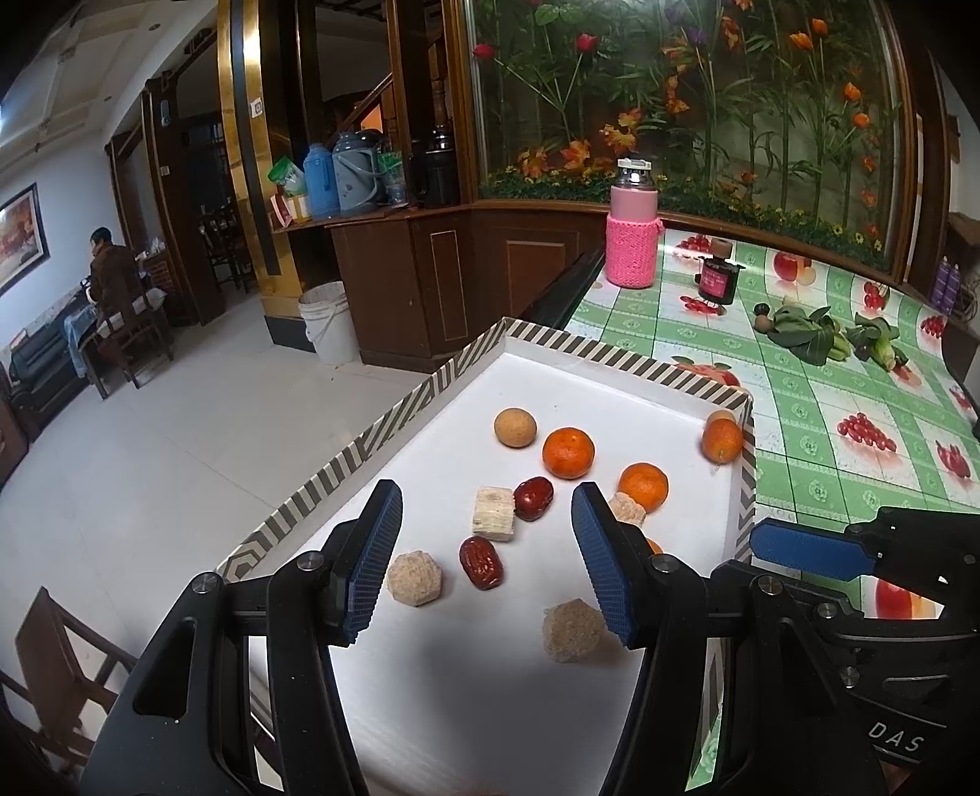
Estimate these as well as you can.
1. Moving the white tray near (454, 697) so it sits at the tan round fruit near (515, 427): farther from the camera, or closer to the camera?
Farther
2. Is the tan round fruit near (515, 427) narrower than 5.4cm or not? Return a boolean.
True
3. To reach the tan round fruit near (515, 427) in this image, which way should the white tray near (454, 697) go vertically?
Up
